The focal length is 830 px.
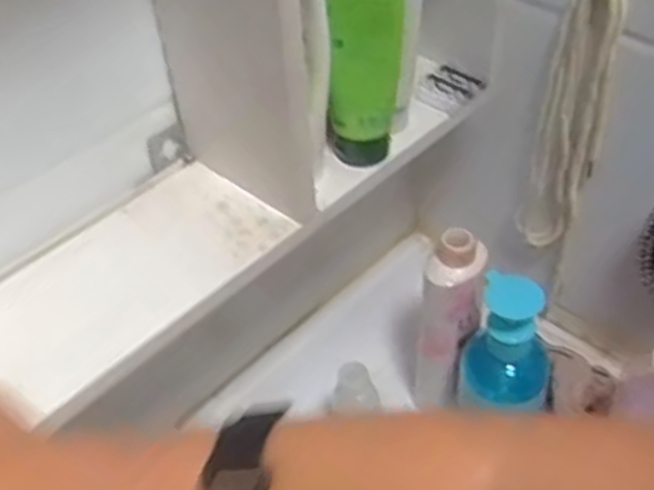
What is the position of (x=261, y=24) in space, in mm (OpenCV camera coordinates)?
(-34, -114, 434)

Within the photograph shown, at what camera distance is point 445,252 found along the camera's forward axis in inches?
26.13

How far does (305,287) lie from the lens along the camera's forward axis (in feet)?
2.874

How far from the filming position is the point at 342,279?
0.878 metres

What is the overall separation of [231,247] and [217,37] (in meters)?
0.127

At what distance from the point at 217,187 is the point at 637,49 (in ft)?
1.047

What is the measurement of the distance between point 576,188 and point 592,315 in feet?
0.507

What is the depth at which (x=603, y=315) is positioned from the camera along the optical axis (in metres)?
0.768

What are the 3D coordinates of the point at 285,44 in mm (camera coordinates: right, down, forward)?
(-21, -104, 436)

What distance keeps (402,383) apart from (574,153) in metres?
0.295

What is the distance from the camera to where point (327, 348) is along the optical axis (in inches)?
31.41

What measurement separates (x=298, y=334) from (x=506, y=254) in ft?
0.733

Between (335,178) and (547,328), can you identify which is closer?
(335,178)

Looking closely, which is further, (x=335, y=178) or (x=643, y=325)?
(x=643, y=325)

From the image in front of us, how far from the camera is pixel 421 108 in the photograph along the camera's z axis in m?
0.600

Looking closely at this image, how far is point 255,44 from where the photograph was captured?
448 mm

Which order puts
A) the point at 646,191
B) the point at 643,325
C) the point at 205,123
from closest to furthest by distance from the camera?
the point at 205,123 < the point at 646,191 < the point at 643,325

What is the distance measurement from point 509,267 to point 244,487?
1.802 ft

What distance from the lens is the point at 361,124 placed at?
0.537 meters

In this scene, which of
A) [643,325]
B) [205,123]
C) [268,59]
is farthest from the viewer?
[643,325]

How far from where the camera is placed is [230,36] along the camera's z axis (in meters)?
0.461

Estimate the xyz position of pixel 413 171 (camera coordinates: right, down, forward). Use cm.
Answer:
(8.5, -7.1, 80.5)

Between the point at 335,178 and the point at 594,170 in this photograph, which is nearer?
the point at 335,178
